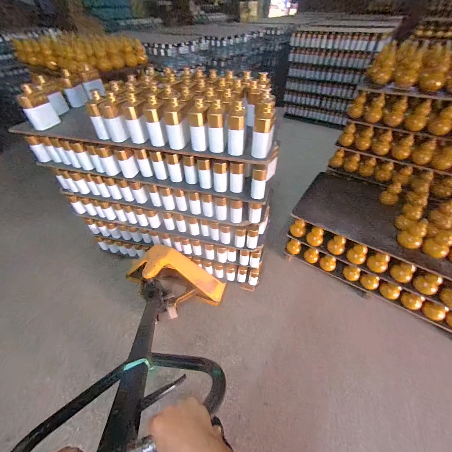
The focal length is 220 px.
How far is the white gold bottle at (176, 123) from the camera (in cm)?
78.1
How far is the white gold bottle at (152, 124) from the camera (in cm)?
79.5
